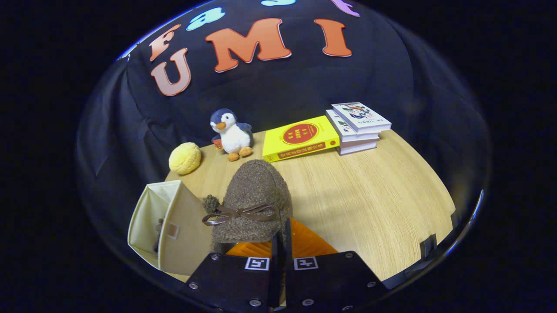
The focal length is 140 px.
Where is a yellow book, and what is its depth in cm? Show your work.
Position in the image: (300, 138)
Edges: (263, 148), (335, 129)
Size in the image = sqrt((335 - 263)^2 + (148 - 129)^2) = 74 px
Physical size ≈ 26.1 cm
Distance from the camera = focal length * physical size / size in the image = 140 * 26.1 / 74 = 49.4 cm
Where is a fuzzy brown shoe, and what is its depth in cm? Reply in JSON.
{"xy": [254, 198], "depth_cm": 14.0}
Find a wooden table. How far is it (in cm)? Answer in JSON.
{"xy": [370, 195], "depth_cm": 31.3}
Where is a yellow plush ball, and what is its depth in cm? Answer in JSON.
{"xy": [185, 158], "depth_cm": 49.7}
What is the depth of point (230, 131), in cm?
50.3
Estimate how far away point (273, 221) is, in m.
0.120
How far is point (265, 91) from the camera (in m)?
0.578
